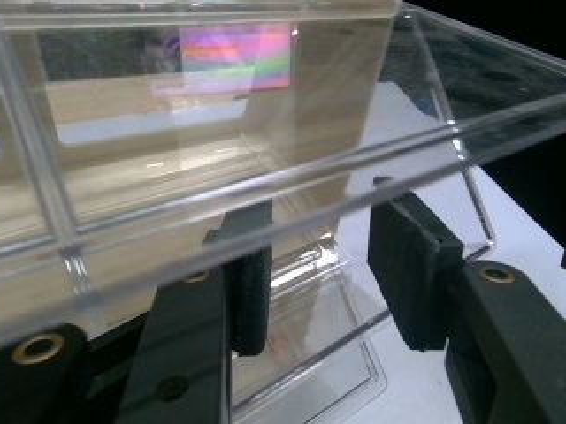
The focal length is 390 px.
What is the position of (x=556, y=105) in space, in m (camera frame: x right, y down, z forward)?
(0.057, -0.022, 0.078)

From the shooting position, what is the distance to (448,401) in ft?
1.011

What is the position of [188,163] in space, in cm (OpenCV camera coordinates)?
(-5.6, -2.9, 22.9)

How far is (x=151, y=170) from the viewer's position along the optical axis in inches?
8.64

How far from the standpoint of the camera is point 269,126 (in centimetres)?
25.4

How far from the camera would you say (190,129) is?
0.237m

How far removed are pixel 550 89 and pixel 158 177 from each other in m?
0.187

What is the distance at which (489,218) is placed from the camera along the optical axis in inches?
18.24

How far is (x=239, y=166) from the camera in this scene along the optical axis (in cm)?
23.6

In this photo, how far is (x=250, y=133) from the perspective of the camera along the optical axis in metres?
0.254

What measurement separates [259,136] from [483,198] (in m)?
0.366

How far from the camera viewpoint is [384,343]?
1.072ft

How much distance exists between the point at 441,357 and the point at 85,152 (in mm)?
318

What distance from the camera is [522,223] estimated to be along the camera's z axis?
479 millimetres

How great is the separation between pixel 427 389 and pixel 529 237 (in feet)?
0.887

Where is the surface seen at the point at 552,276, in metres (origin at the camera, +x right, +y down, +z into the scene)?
(0.313, 0.075, 0.431)

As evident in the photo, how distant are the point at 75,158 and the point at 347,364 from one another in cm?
18.9
